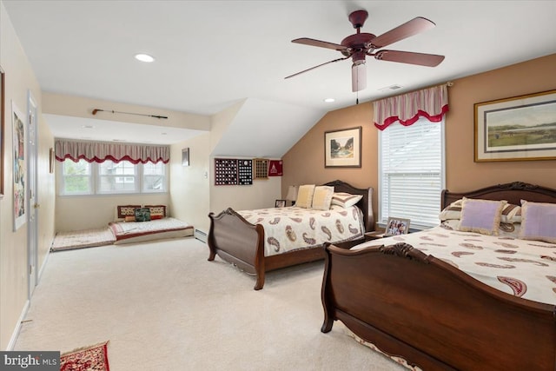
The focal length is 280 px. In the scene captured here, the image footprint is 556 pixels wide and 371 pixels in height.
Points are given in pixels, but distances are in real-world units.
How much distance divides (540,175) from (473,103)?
1045 mm

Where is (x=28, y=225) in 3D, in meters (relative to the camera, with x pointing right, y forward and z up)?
(-2.42, 2.75, -0.39)

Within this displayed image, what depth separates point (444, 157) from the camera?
365cm

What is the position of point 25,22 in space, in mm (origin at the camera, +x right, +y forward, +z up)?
(-1909, 2146, 1236)

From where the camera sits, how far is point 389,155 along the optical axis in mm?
4281

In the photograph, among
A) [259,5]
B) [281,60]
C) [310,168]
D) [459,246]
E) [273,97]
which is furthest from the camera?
[310,168]

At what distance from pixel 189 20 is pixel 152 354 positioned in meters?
2.47

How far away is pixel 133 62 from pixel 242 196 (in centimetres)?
322

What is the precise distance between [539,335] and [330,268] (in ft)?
4.21

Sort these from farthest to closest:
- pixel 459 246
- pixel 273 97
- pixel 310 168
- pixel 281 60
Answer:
pixel 310 168 → pixel 273 97 → pixel 281 60 → pixel 459 246

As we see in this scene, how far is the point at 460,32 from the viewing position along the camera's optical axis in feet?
7.71

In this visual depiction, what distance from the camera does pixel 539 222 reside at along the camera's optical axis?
254cm

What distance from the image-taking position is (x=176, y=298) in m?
2.98

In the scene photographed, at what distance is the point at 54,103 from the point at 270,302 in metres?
3.92

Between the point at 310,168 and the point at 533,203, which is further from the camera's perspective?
the point at 310,168

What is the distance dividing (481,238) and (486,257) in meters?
0.75

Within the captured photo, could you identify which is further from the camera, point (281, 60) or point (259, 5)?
point (281, 60)

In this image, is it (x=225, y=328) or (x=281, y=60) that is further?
(x=281, y=60)

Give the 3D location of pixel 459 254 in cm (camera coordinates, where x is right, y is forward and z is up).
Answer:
(134, 210, -51)

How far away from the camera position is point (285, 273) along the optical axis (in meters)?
3.77

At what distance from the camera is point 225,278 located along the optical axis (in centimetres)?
357

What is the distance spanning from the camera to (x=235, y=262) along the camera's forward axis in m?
3.72

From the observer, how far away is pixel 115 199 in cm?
691
